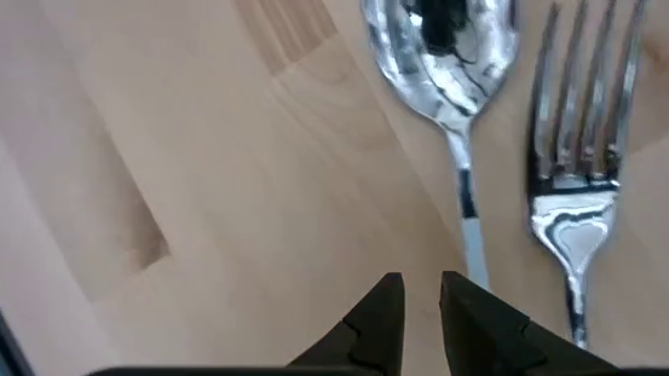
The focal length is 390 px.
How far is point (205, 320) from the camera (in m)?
0.14
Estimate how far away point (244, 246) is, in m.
0.13
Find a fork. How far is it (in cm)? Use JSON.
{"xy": [575, 156], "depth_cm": 10.8}
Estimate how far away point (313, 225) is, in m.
0.13
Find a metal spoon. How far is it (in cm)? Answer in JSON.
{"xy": [445, 41], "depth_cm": 11.0}
